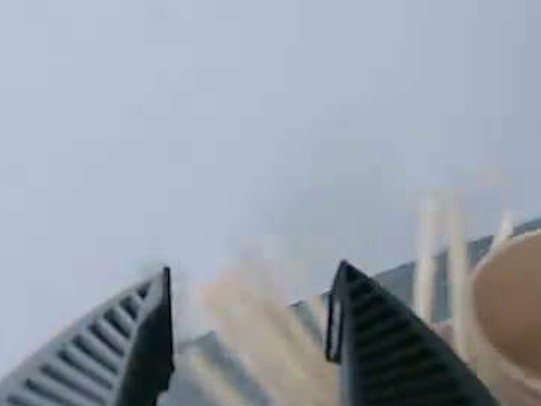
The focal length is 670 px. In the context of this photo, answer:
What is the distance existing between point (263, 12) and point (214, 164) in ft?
0.342

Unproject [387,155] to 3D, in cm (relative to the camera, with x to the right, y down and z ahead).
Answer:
(8.1, -3.3, 46.7)

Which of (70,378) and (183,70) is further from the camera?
(183,70)

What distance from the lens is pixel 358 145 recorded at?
1.498ft

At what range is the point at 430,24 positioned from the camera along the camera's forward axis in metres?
0.420

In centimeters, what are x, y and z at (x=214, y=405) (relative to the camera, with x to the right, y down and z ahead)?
(-3.8, 13.6, 46.0)

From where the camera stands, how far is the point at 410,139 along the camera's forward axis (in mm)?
466

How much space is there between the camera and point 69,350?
99 mm

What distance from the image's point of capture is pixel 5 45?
35.5 centimetres

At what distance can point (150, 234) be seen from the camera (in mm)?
452

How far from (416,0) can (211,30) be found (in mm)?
128

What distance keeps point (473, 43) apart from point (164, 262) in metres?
0.253

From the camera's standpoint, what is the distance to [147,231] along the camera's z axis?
0.450m

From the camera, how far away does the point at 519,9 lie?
43.0 centimetres

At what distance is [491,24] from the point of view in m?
0.430

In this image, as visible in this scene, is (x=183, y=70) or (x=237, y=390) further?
(x=237, y=390)

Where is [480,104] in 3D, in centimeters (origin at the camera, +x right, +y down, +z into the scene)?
(14.4, -6.7, 46.5)

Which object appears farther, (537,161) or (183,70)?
(537,161)

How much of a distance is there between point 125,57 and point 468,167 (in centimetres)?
26.0

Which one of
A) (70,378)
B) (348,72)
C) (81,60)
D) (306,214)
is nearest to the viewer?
(70,378)

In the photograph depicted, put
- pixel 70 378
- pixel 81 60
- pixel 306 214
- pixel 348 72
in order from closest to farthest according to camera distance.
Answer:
pixel 70 378 < pixel 81 60 < pixel 348 72 < pixel 306 214

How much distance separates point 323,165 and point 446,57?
106 millimetres

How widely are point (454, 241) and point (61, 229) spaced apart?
293 millimetres
